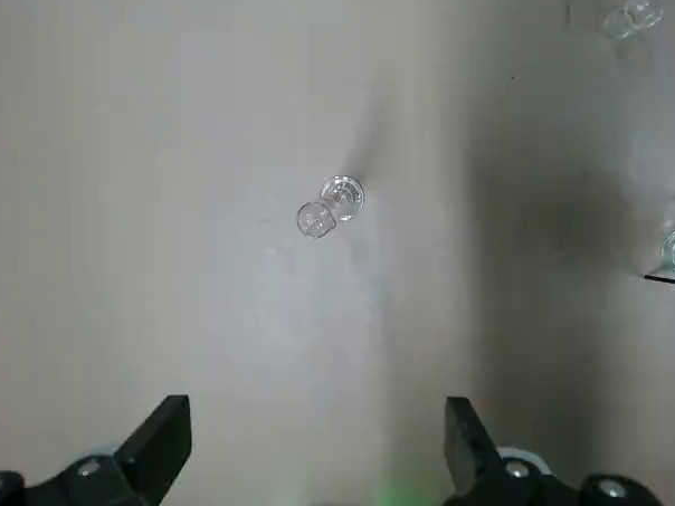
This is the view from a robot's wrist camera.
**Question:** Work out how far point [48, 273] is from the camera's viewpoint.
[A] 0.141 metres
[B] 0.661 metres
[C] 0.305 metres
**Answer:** B

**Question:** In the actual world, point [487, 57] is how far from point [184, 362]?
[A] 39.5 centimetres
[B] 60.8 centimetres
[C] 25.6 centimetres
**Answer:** B

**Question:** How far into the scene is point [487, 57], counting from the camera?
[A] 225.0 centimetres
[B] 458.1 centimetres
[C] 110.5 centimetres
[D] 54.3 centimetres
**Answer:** D

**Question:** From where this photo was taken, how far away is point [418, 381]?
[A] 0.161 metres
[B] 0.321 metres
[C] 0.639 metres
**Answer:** C

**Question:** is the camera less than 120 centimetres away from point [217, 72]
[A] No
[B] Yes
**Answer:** B

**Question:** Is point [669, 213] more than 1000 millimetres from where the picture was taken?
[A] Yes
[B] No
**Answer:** B

